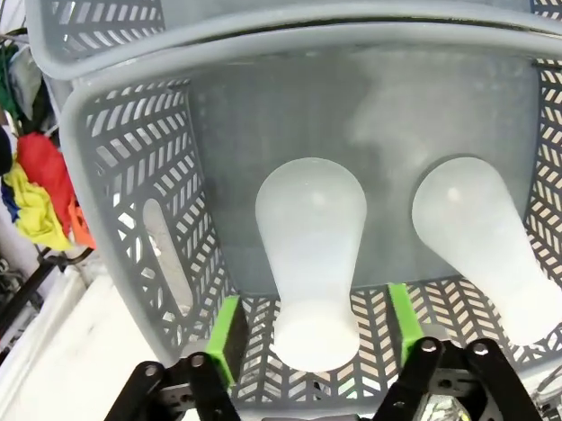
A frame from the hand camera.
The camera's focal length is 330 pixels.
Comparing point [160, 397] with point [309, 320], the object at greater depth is point [309, 320].
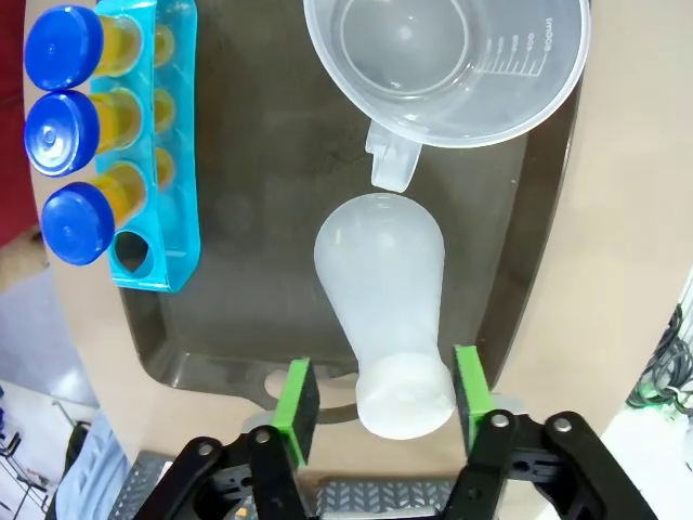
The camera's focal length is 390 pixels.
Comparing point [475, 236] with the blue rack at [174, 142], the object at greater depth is point [475, 236].
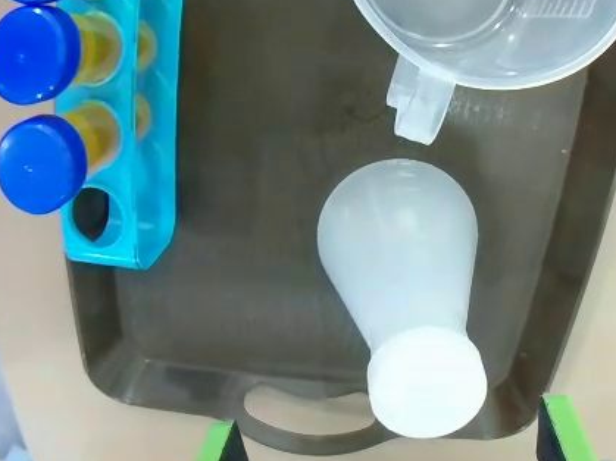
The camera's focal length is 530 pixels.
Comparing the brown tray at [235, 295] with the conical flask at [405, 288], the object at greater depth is the brown tray.
